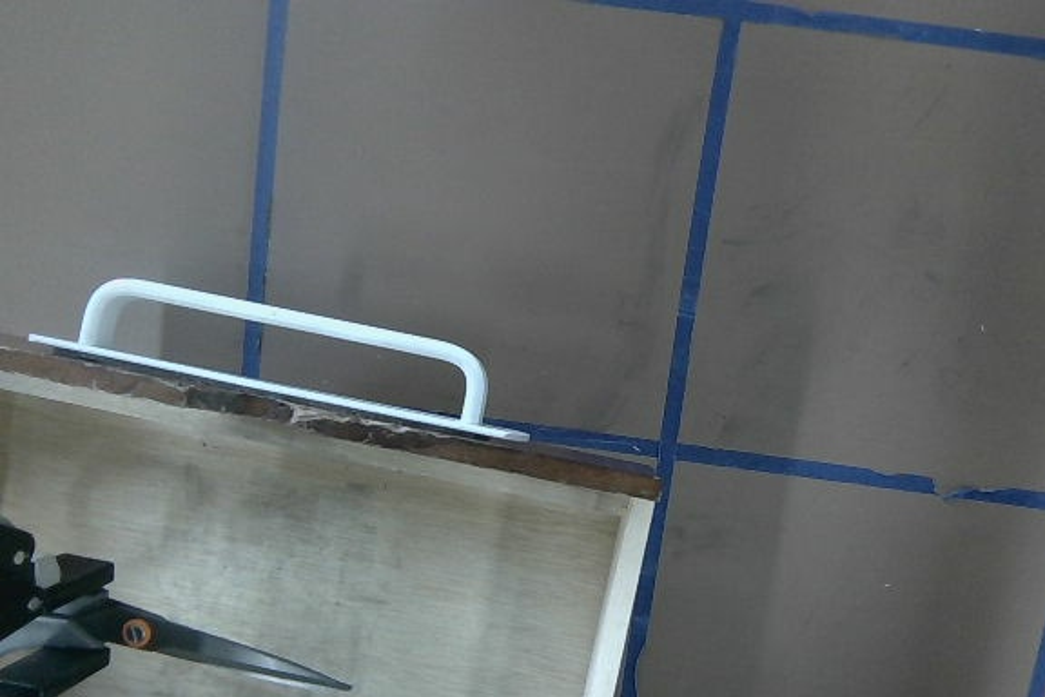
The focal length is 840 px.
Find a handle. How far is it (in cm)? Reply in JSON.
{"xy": [115, 294], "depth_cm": 34.2}
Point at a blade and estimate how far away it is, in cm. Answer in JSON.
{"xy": [111, 621], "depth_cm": 30.9}
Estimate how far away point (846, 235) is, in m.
0.459
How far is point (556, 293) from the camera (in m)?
0.471
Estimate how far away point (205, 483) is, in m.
0.377
